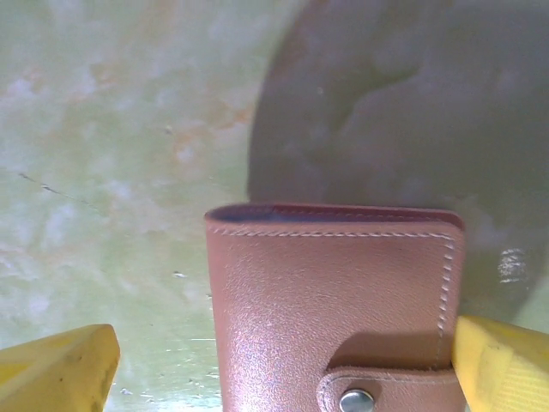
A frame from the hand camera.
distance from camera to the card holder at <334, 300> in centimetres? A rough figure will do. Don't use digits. nine centimetres
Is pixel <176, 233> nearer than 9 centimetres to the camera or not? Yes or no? no
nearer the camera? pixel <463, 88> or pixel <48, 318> pixel <463, 88>
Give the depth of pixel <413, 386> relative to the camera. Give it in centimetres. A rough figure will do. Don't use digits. nine centimetres
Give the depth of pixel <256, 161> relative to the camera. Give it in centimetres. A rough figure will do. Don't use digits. eleven centimetres
